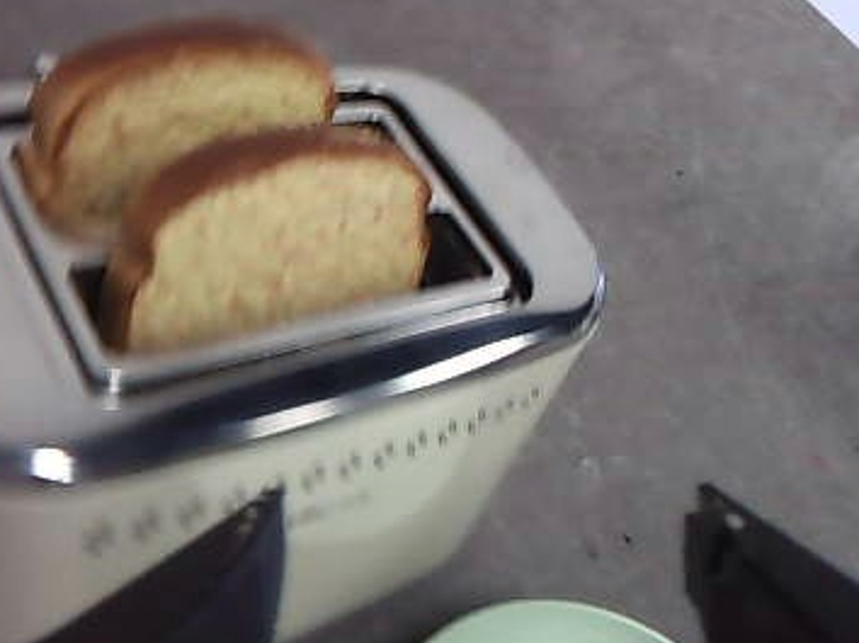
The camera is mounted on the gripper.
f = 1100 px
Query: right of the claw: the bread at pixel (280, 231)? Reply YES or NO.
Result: NO
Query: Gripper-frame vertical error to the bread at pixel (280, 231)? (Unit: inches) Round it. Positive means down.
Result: 1
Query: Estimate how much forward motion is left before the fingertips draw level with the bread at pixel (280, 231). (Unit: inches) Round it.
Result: 8
